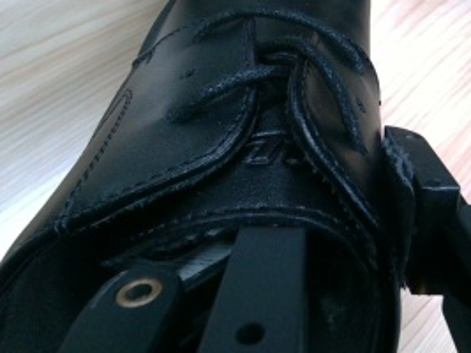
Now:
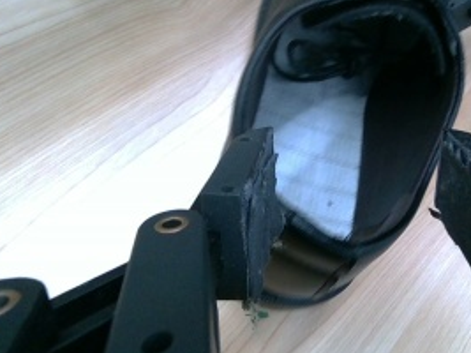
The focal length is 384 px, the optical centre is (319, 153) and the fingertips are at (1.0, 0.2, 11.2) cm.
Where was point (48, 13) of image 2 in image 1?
[103, 10]
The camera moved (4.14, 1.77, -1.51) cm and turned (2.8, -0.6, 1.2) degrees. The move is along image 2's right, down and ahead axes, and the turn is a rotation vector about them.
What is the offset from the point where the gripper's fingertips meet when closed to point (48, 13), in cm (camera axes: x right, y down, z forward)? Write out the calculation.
Match in image 1: (103, 10)
Lens distortion: small
With the camera's turn undone = (103, 10) rotated by (-2.8, 0.6, -1.2) degrees = (109, 36)
Shift in x = 109 - 48 = 61 px
Pixels from centre = 109 - 319 = -210 px
Depth = (focal length * move right - pixels from centre * move ahead) / shift = (384 * 4.14 - (-210) * (-1.51)) / 61 = (1589.76 - 317.1) / 61 = 1272.66 / 61 = 20.9 cm
Right of the camera ≈ -15.0 cm
Down from the camera ≈ -7.7 cm
From the fingertips = (right, down, depth) - fingertips = (-15.0, -7.7, 20.9) - (1.0, 0.2, 11.2) = (-16.0, -7.9, 9.7) cm
Would the fingertips close on that exact spot? no
